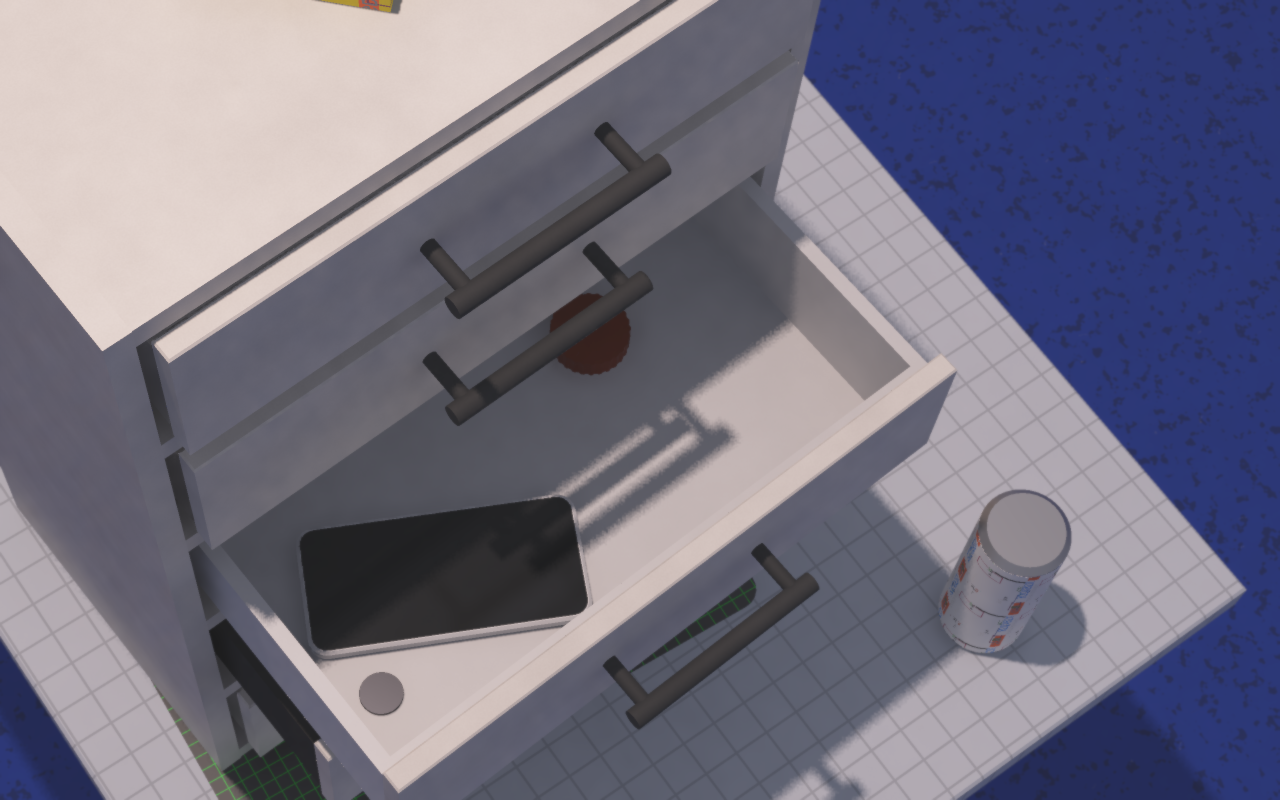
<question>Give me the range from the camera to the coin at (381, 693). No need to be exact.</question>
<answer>I'd say 4ft.</answer>
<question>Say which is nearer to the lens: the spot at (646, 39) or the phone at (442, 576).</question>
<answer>It looks like the spot at (646, 39) is nearer.</answer>
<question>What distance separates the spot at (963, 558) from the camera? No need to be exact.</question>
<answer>It's roughly 5ft from the lens.</answer>
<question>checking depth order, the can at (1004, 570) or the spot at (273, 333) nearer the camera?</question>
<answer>The spot at (273, 333) is nearer the lens.</answer>
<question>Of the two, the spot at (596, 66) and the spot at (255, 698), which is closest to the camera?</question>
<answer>Looks like the spot at (596, 66).</answer>
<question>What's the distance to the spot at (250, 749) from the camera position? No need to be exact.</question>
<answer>Estimated at 5ft.</answer>
